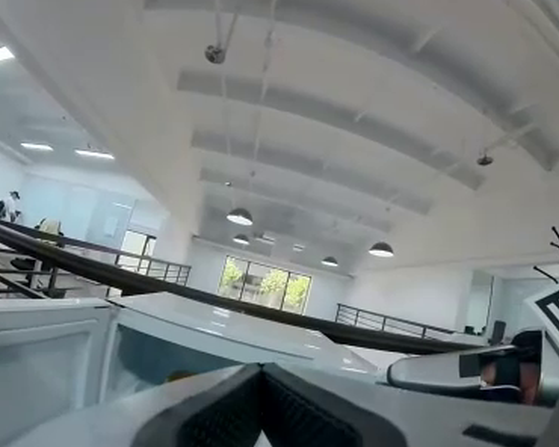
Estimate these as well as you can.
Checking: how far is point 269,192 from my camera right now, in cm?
559.6 cm
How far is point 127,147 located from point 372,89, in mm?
3394 mm
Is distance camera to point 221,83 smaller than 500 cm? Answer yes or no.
yes
